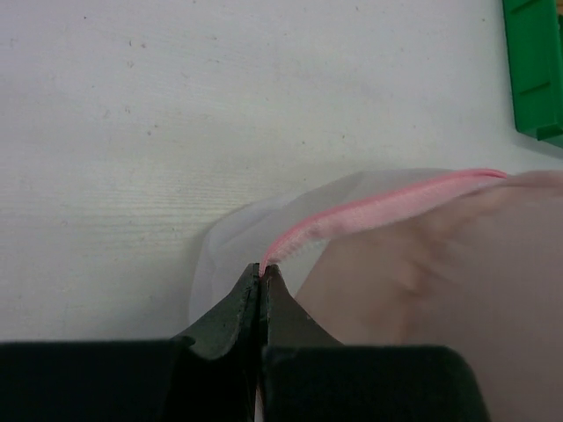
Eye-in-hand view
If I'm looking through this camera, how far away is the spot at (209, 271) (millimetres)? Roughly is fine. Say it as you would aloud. Two hundred twenty-three millimetres.
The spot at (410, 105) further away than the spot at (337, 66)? Yes.
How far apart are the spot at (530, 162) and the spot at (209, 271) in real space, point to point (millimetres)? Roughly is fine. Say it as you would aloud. Four hundred eighty-six millimetres.
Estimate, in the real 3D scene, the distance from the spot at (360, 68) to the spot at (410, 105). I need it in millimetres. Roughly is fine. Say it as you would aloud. Seventy-two millimetres.
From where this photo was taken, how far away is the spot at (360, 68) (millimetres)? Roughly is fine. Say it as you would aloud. Three hundred twenty-three millimetres.
